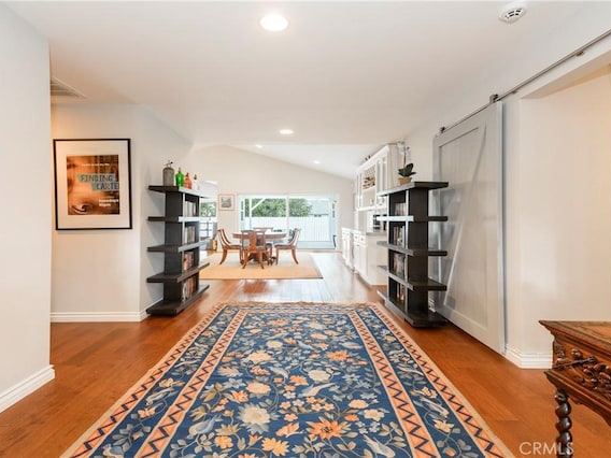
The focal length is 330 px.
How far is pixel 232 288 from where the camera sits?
4905 millimetres

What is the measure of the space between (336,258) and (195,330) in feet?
19.1

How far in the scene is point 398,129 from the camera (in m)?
4.40

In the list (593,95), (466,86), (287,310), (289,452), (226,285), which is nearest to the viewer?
(289,452)

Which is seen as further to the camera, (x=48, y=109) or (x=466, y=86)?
(x=466, y=86)

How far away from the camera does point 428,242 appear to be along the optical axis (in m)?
3.62

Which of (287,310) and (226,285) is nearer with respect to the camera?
(287,310)

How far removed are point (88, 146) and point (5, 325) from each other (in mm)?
2136

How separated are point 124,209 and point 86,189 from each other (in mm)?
436

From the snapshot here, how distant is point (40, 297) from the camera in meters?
1.96

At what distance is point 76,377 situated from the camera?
209cm

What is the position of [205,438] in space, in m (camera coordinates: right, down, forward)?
(-0.47, 0.98, 1.50)

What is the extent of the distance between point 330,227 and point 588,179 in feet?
29.1

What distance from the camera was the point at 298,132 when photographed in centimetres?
447

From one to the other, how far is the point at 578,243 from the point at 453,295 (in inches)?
45.5

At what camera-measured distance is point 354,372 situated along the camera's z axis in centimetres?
220

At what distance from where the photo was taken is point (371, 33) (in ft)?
6.76

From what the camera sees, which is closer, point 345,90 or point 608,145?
point 608,145

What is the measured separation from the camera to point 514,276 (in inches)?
95.7

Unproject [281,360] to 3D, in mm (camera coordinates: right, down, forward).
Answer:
(-181, 963, 2369)

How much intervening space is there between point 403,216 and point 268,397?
227cm

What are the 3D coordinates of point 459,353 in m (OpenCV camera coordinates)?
(1.20, 0.97, 2.60)

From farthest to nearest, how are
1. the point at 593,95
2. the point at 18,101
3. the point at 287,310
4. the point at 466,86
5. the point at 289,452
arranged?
the point at 287,310
the point at 466,86
the point at 593,95
the point at 18,101
the point at 289,452
